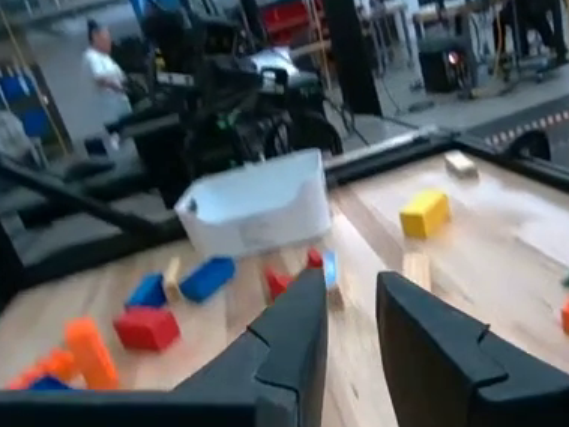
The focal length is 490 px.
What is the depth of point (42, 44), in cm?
433.7
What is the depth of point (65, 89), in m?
4.488
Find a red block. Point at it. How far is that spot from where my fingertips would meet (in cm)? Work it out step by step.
Where the fingertips would meet: at (355, 289), depth ≈ 10.9 cm
Red block: at (146, 328), depth ≈ 46.6 cm
Forward = object depth - fingertip depth = 46.6 - 10.9 = 35.7 cm
Right of the fingertips ≈ -16.6 cm
Down from the fingertips ≈ 9.9 cm
Straight-line distance = √(forward² + right² + down²) = √(35.7² + (-16.6)² + 9.9²) = 40.6 cm
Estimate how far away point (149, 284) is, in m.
0.549
